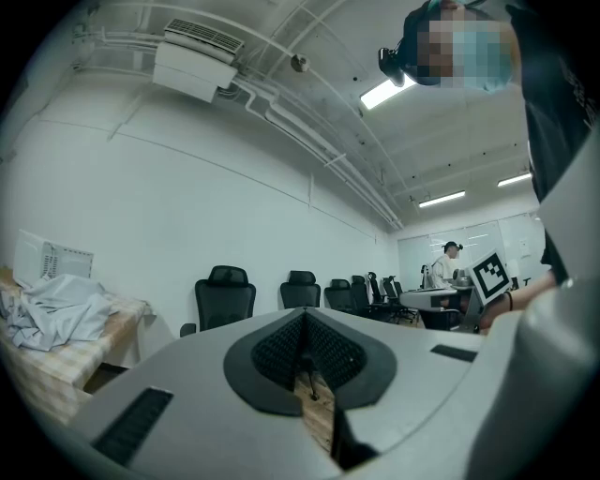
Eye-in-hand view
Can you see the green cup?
no
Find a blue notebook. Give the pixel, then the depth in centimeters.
no blue notebook in this image
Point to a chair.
column 223, row 299
